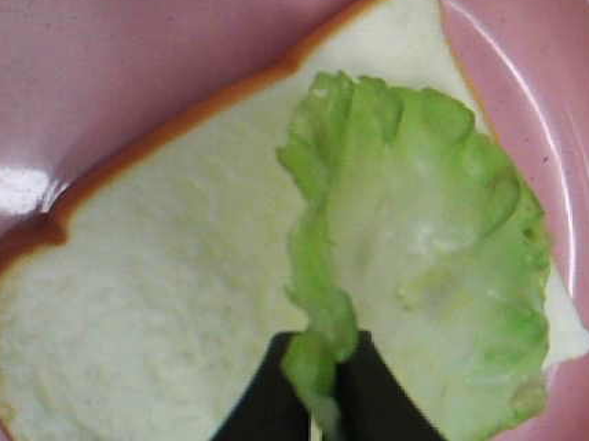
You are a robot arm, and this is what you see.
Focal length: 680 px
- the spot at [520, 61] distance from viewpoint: 17.4 centimeters
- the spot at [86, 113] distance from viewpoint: 15.7 centimeters
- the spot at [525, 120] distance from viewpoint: 18.0 centimeters
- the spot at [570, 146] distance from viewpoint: 18.2 centimeters
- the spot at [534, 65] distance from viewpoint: 17.4 centimeters
